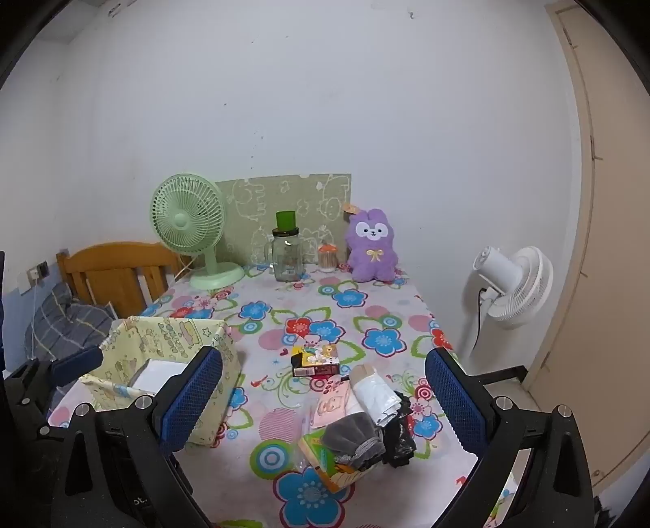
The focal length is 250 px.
With one ping from a sonar on the camera, would it pick up the echo off the barcode after the one off the purple plush?

No.

To get the barcode sharp after focusing on the purple plush, would the focus have to move closer in?

Yes.

For someone looking through this camera's viewfinder, is the pale yellow fabric bin at pixel <138, 340> on their left or right?

Left.

